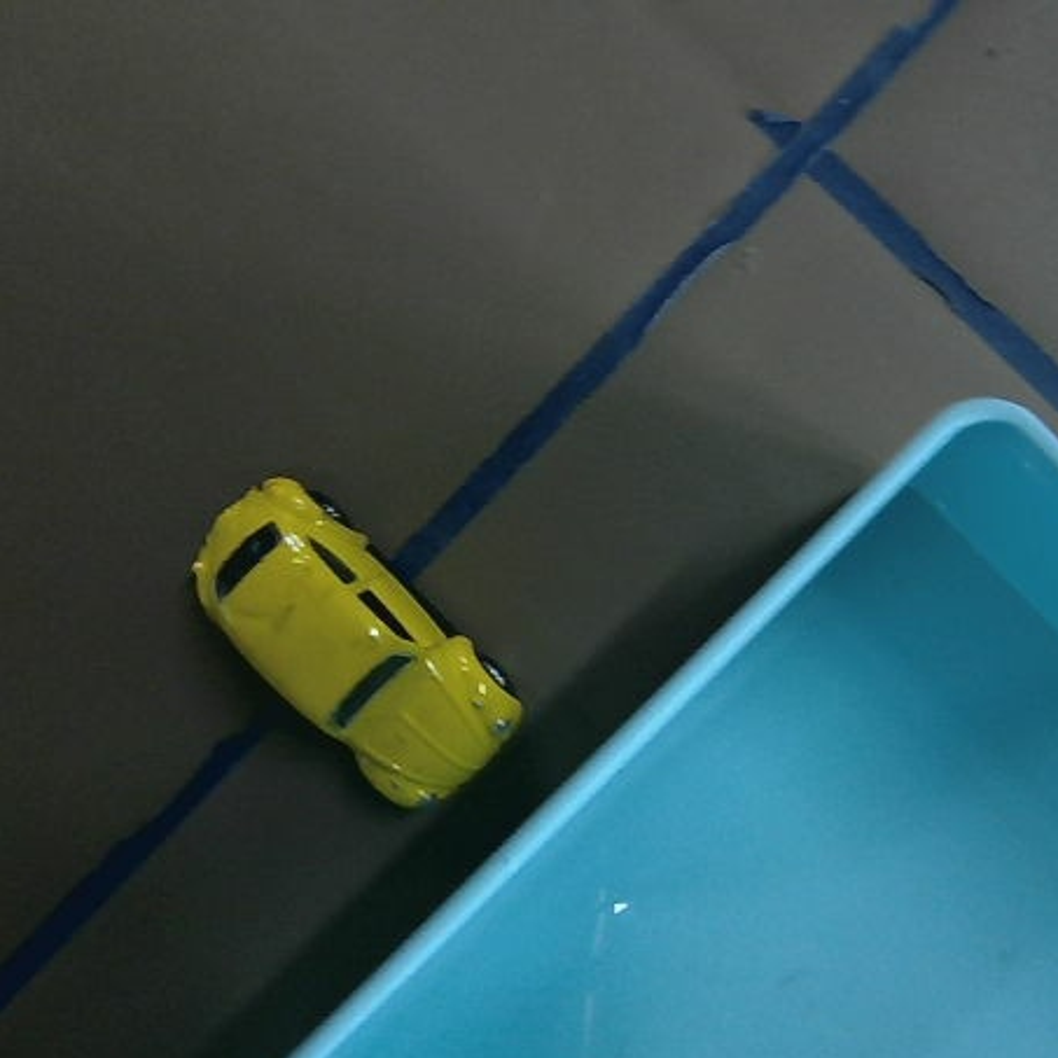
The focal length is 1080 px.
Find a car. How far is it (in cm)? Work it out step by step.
Pixel: (309, 601)
Edge pixels: (221, 513), (477, 769)
Apparent size = sqrt((477 - 221)^2 + (769 - 513)^2) = 362 px
True size: about 10.4 cm
Depth = focal length * true size / apparent size = 1080 * 10.4 / 362 = 31.0 cm
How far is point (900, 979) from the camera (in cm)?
32.8
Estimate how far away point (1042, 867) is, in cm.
32.5
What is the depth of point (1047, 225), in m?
0.324
